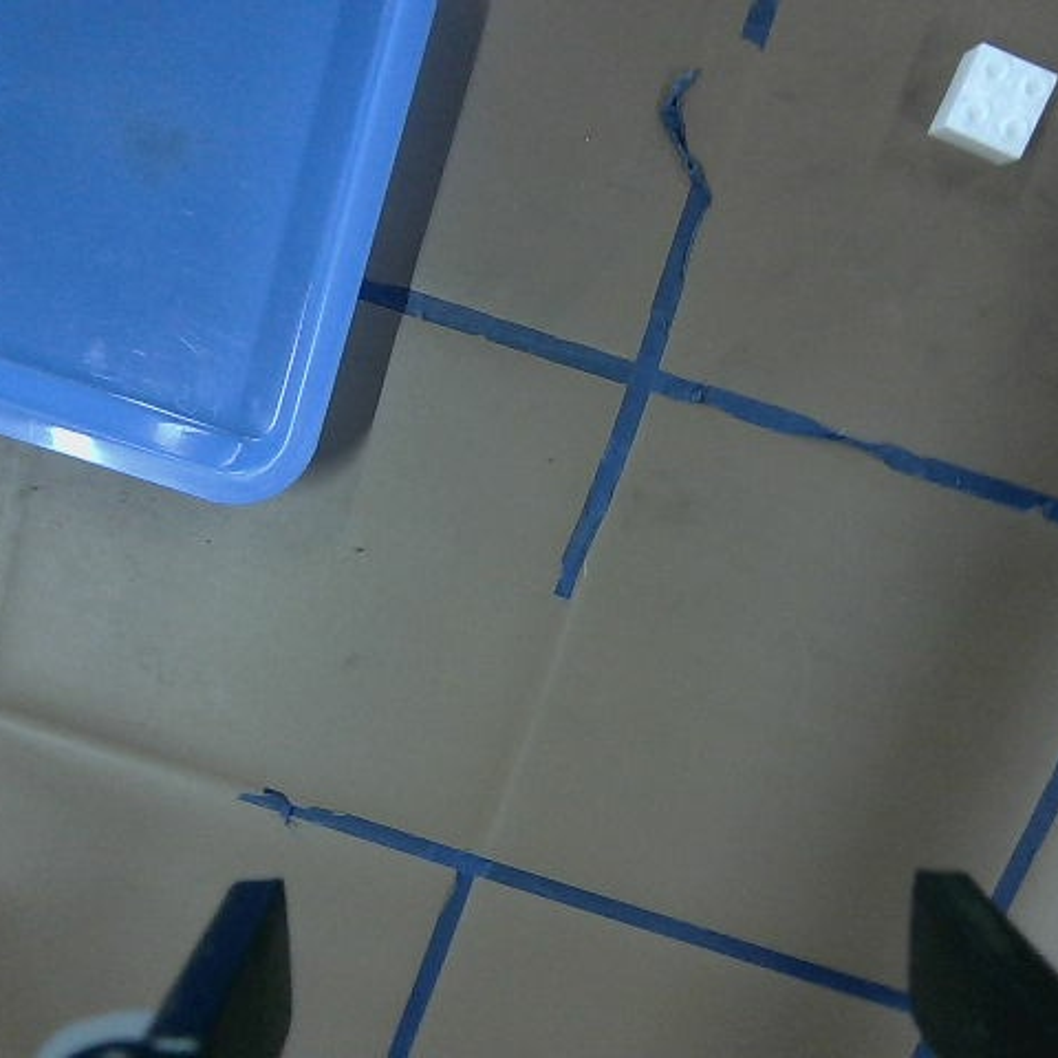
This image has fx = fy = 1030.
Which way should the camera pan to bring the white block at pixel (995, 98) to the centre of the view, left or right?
right
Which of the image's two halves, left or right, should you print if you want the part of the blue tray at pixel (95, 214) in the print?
left
